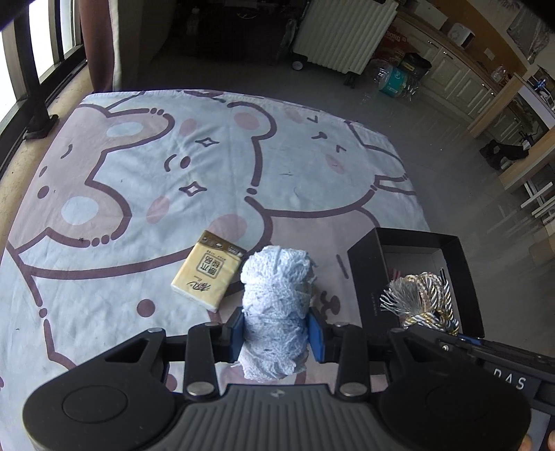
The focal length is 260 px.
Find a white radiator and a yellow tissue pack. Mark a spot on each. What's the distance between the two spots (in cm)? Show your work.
White radiator: pixel (340, 35), depth ≈ 79.0 cm
Yellow tissue pack: pixel (203, 279), depth ≈ 25.6 cm
Difference in the image plane ≈ 102.0 cm
Depth difference = 79.0 - 25.6 = 53.4 cm
Distance = √(difference in the image plane² + depth difference²) = √(102.0² + 53.4²) = 115.1 cm
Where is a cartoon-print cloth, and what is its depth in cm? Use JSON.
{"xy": [137, 172], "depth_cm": 31.8}
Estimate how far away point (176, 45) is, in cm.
79.0
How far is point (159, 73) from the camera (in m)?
0.70
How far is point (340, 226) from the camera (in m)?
0.37
